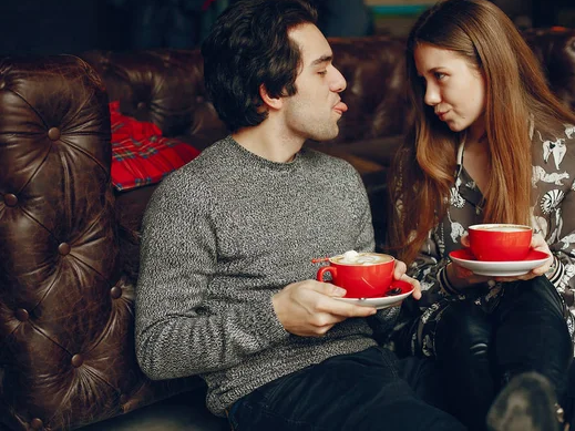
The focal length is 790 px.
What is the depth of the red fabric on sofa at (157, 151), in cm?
230.5
